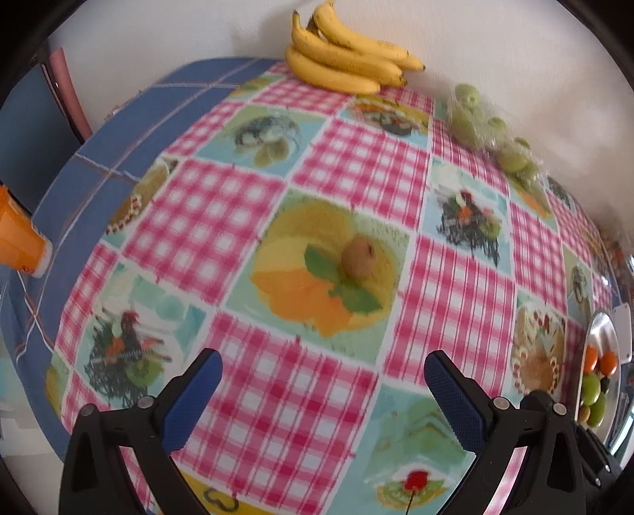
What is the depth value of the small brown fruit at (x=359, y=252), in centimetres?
It's about 16.7 cm away.

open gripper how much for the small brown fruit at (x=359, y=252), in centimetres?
roughly 2.5 cm

